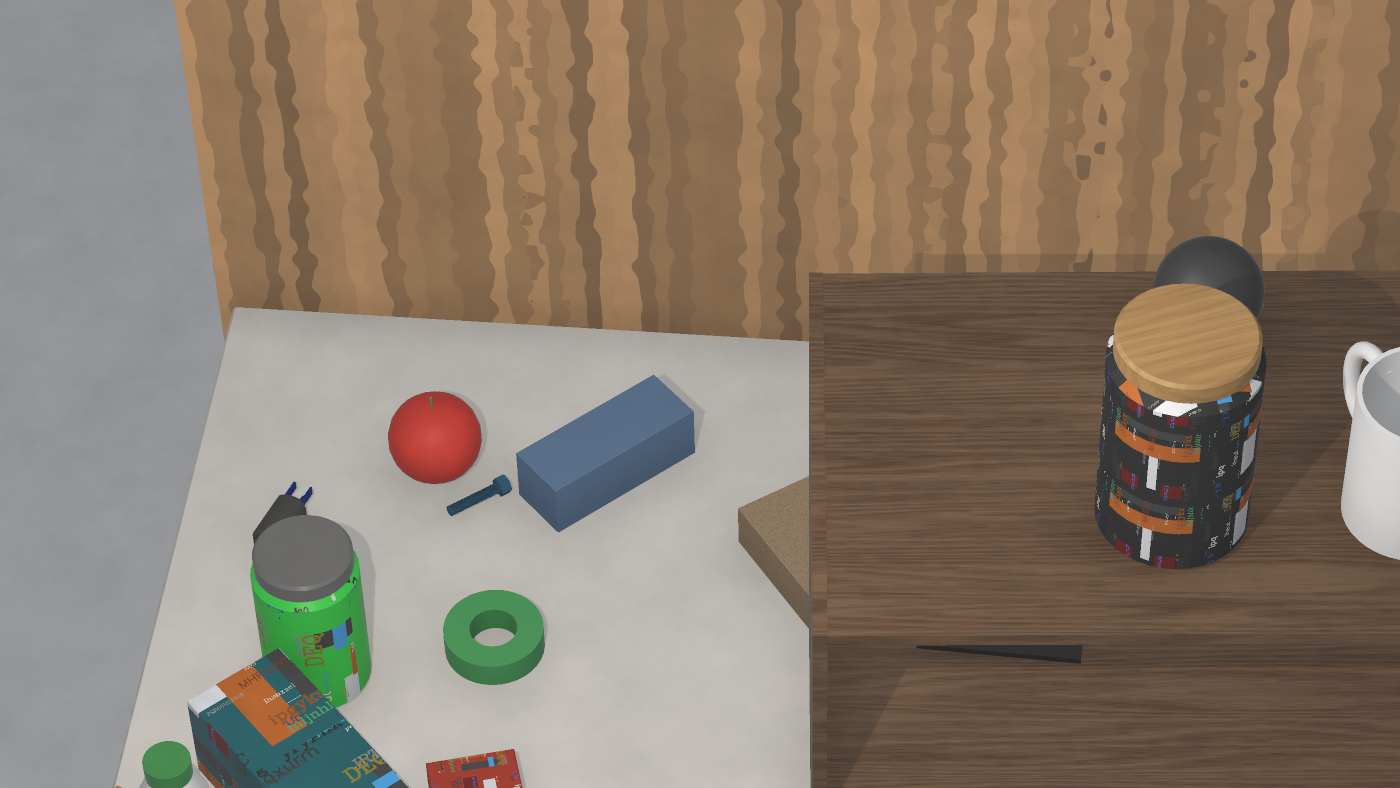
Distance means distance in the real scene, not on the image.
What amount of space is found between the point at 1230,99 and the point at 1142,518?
1.684 ft

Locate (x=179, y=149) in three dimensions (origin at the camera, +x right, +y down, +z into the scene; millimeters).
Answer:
(-511, -240, 4047)

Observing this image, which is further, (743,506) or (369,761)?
(743,506)

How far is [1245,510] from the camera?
234.1 cm

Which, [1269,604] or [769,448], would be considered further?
[769,448]

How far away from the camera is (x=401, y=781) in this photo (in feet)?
8.521

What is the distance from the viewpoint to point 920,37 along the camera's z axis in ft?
8.971

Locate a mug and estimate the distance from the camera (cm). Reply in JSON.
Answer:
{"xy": [1373, 448], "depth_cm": 230.5}

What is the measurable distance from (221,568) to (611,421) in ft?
0.936

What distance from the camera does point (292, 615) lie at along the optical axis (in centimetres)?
265.3

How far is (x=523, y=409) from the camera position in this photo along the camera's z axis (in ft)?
9.563

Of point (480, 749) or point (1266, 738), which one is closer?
point (1266, 738)

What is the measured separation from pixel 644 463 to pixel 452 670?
21.1 cm

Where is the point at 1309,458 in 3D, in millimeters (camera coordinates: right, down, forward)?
(356, 38, 2407)

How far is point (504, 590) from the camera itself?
2774mm

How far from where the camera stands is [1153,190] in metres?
2.814

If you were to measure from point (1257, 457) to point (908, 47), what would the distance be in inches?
18.36

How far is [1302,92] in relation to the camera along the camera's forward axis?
273.5 cm
